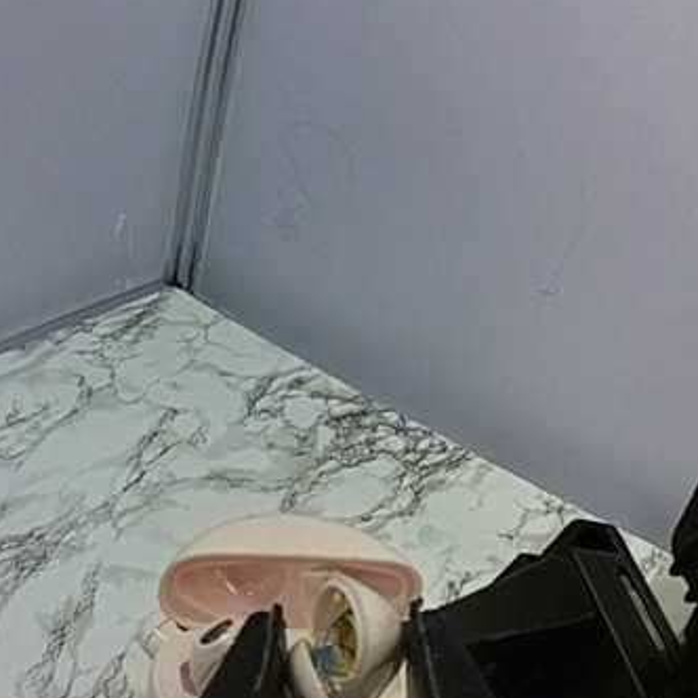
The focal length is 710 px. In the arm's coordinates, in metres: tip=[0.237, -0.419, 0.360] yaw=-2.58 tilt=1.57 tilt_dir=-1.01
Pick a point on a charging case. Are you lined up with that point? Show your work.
Charging case: at (251, 564)
Spot straight below the gripper: (338, 663)
Gap right in the picture ≈ -0.015 m
Gap up in the picture ≈ 0.023 m
Picture right, in the arm's axes = (cos(yaw), sin(yaw)) = (cos(-2.58), sin(-2.58)) = (-0.846, -0.533)
Picture up, in the arm's axes = (-sin(yaw), cos(yaw)) = (0.533, -0.846)
Move = gap right × picture right + gap up × picture up = -0.015 × (-0.846, -0.533) + 0.023 × (0.533, -0.846) = (0.025, -0.011) m
Goal = tip + move = (0.237, -0.419) + (0.025, -0.011) = (0.262, -0.430) m
Distance to move = √(0.025² + (-0.011)²) = 0.027 m
Lined up (within 0.02 m)? 0.027 ≥ 0.02, so no
